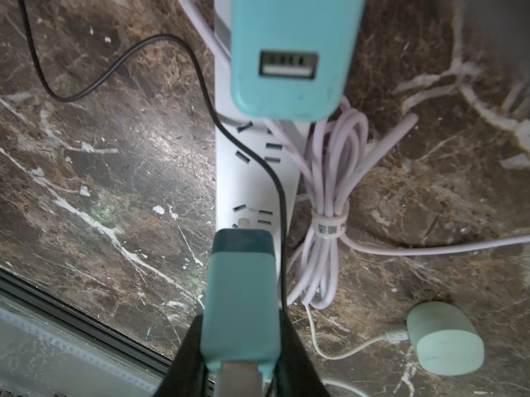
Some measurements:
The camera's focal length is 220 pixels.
Any idea how far the teal charger seen at (241, 285) is from the mint headset case seen at (445, 338)? Use a full sentence.
=> The estimated distance from the mint headset case seen at (445, 338) to the teal charger seen at (241, 285) is 0.176 m.
how long is the thing, the mint headset case seen at (445, 338)
Use a full sentence.
=> Measured end to end, the mint headset case seen at (445, 338) is approximately 0.060 m.
Order the white power strip seen at (250, 189) and the teal charger seen at (241, 285) by distance to the camera: which is closest? Use a full sentence.
=> Looking at the white power strip seen at (250, 189) and the teal charger seen at (241, 285), the camera sits closer to the teal charger.
